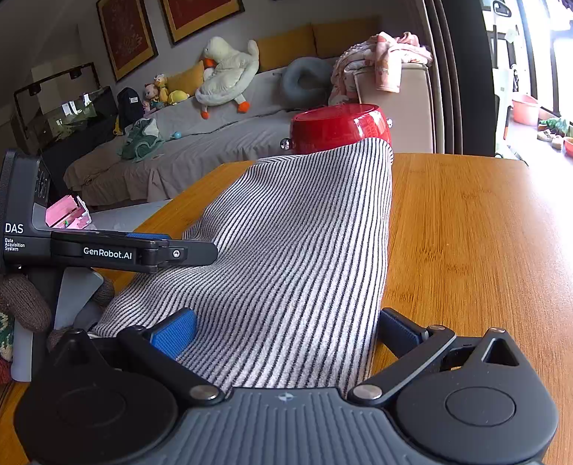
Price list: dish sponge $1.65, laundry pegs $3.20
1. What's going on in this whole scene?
A gripper with black, rounded fingers is positioned around striped fabric on a shiny wooden table. A glossy red object sits behind the fabric, and a chair has something pink draped over it. Further back there is a sofa with toys on it and framed pictures on the wall.
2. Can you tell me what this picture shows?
A black gripper is at a bundle of striped fabric on a wooden table, with a sofa in the room behind it.
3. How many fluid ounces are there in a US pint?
16 US fluid ounces
4. Please compare the spot at pixel (149, 278) and the spot at pixel (439, 332) and say which is nearer to the camera.
The spot at pixel (439, 332)
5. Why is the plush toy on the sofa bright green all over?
It isn't; it's mostly pale grey or white.
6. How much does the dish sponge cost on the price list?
The dish sponge costs $1.65.
7. Say the depth of the cloth seen at (293, 254). Use centimeters.
About 15.5 cm
